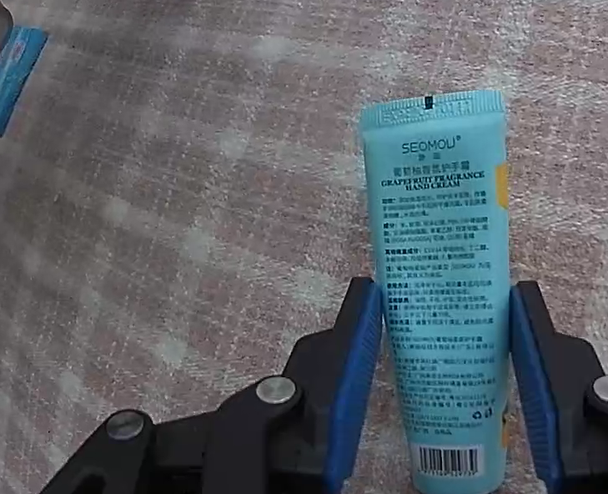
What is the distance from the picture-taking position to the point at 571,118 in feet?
0.449

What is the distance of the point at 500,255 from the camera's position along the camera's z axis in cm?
10.8

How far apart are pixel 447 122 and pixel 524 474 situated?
0.101 m

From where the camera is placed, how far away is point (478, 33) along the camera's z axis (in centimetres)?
15.4

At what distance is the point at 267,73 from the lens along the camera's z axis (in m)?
0.186

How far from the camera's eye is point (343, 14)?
0.177 meters

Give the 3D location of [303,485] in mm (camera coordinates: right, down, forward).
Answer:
(-2, 36, 72)

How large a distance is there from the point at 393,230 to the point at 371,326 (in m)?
0.024

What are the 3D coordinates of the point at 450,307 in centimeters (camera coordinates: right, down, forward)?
(3.2, 1.4, 11.2)

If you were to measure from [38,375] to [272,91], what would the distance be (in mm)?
169

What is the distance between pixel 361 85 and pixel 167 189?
0.085 meters

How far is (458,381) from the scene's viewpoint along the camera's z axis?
112 millimetres

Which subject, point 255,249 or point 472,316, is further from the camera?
point 255,249

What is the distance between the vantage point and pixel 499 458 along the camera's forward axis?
0.113 meters

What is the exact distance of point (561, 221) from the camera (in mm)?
134

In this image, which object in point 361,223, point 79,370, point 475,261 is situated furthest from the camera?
point 79,370

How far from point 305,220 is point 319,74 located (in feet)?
0.173

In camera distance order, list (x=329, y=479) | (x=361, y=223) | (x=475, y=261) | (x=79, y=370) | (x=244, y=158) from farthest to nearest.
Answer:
(x=79, y=370), (x=244, y=158), (x=361, y=223), (x=475, y=261), (x=329, y=479)

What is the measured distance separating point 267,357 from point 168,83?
12.0 cm

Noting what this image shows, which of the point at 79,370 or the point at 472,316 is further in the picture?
the point at 79,370

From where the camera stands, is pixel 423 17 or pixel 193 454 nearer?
pixel 193 454

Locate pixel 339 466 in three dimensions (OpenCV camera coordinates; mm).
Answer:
(4, 34, 74)

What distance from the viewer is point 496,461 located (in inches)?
4.43
